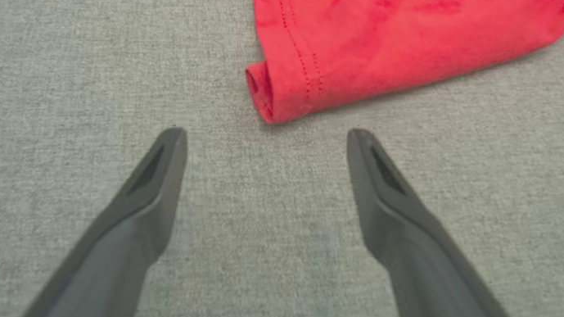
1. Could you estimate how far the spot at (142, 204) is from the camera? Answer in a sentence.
The spot at (142, 204) is at a depth of 7.9 cm.
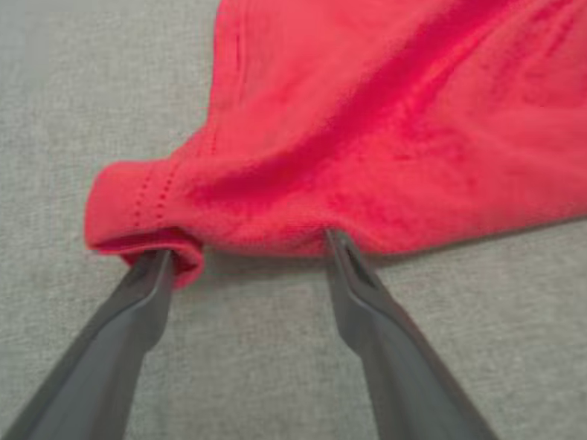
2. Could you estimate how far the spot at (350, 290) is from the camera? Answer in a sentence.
The spot at (350, 290) is at a depth of 8.5 cm.
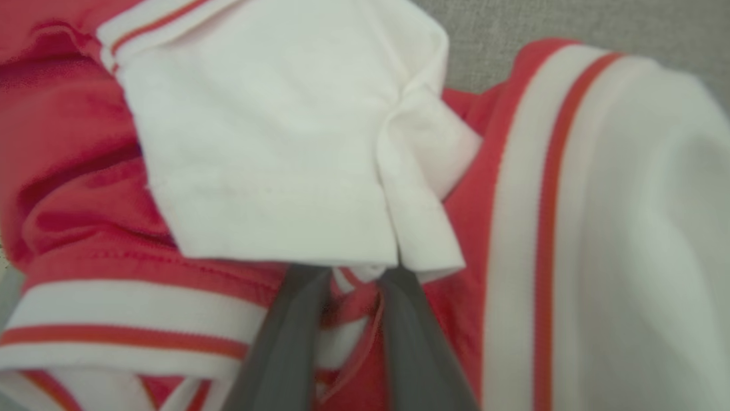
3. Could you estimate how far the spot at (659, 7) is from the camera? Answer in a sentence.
The spot at (659, 7) is at a depth of 9.7 cm.
